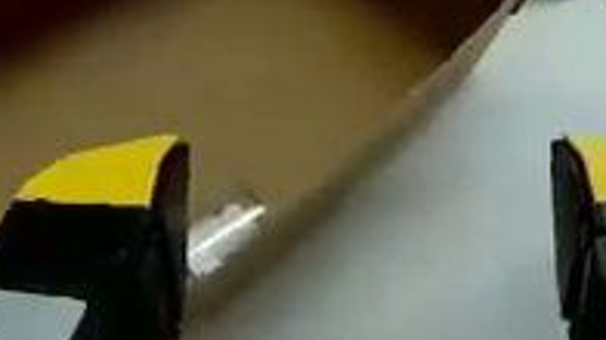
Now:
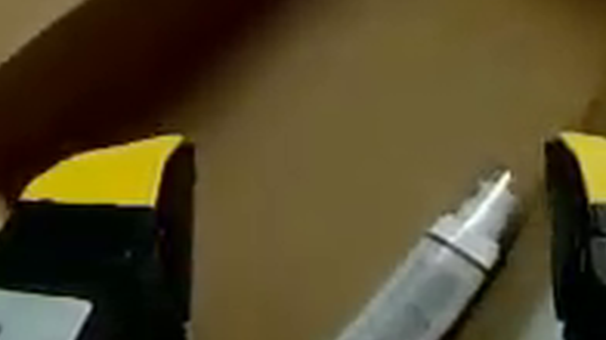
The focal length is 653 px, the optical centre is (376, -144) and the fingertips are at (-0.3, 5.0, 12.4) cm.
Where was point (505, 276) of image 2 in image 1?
[252, 297]
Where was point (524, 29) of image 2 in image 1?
[322, 73]
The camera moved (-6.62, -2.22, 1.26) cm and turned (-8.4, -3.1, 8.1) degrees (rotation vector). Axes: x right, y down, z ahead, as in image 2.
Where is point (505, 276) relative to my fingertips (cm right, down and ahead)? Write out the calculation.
In image 1: (252, 297)
Lens distortion: too large to triangulate
Depth by eye ≈ 19.1 cm
Right of the camera ≈ 4.5 cm
Down from the camera ≈ 14.7 cm
From the fingertips = (right, down, depth) − fingertips = (4.5, 14.7, 19.1) − (-0.3, 5.0, 12.4) = (4.8, 9.7, 6.7) cm
If I closed now, would that point be between the fingertips? no
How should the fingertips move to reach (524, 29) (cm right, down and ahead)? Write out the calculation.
In image 1: (322, 73)
Lens distortion: small
Without the rotation = (322, 73) rotated by (8.4, 3.1, -8.1) degrees = (382, -26)
Shift in x = 382 − 524 = -142 px
Pixels from centre = 382 − 376 = 6 px
Depth = (focal length × move right − pixels from centre × move ahead) ÷ shift = (653 × (-6.62) − 6 × 1.26) ÷ (-142) = (-4322.86 − 7.56) ÷ (-142) = -4330.42 ÷ (-142) = 30.5 cm
Right of the camera ≈ 7.2 cm
Down from the camera ≈ 8.4 cm
From the fingertips = (right, down, depth) − fingertips = (7.2, 8.4, 30.5) − (-0.3, 5.0, 12.4) = (7.5, 3.4, 18.1) cm
If I closed now, would that point be between the fingertips? no
